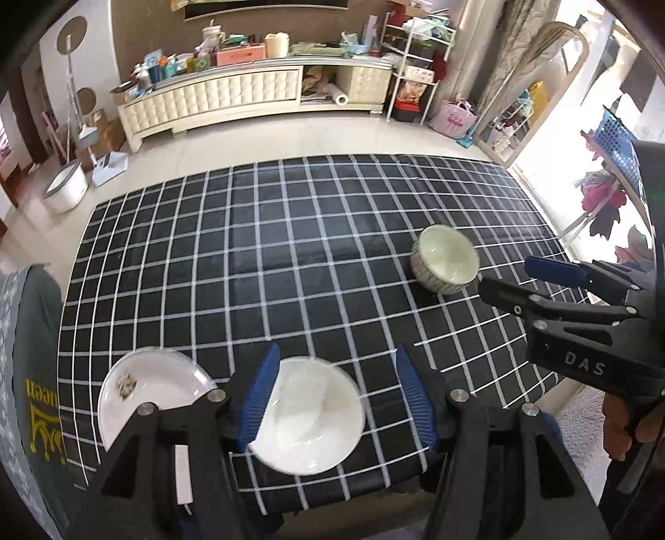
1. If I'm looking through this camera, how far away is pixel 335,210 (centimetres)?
It's about 42.4cm away.
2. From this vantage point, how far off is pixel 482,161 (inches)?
About 24.1in from the camera.
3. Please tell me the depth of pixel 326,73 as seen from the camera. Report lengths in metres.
About 1.366m.
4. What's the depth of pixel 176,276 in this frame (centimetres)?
32.6cm.
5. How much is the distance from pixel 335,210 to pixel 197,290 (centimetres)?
25.7cm or so.
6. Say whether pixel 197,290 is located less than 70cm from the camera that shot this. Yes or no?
Yes.
